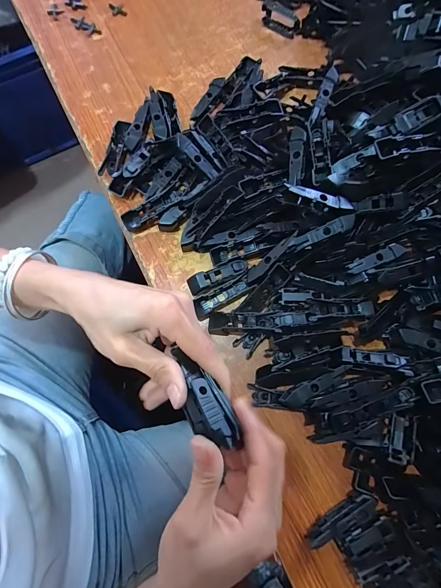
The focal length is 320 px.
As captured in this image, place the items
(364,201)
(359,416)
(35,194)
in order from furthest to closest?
(35,194), (364,201), (359,416)

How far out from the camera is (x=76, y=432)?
1.151ft

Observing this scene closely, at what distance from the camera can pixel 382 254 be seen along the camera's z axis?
305 millimetres

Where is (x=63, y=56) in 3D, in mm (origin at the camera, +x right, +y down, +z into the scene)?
(-185, -280, 382)

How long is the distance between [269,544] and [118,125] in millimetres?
395

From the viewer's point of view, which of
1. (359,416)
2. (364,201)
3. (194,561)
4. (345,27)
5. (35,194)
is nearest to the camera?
(194,561)

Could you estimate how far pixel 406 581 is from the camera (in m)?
0.256

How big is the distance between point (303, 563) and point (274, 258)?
0.265 meters

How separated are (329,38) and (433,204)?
0.240 m

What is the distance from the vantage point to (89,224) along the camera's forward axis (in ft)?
1.683

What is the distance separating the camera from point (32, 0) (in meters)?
0.398

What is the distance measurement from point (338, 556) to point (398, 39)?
499mm

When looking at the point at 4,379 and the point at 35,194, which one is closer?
the point at 4,379

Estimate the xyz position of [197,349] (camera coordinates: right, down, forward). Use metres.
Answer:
(-0.015, 0.037, 0.217)

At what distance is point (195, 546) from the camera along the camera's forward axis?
184 mm

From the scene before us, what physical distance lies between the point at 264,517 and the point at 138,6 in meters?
0.550

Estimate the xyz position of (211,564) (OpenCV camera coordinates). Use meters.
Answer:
(-0.005, 0.152, 0.181)

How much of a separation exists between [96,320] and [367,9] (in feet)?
1.417

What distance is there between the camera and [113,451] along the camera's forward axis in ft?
1.319

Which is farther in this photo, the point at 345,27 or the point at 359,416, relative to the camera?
the point at 345,27

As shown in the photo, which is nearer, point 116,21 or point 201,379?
point 201,379

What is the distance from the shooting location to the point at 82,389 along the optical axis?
1.471ft

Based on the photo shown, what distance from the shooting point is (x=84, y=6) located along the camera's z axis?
1.297 ft
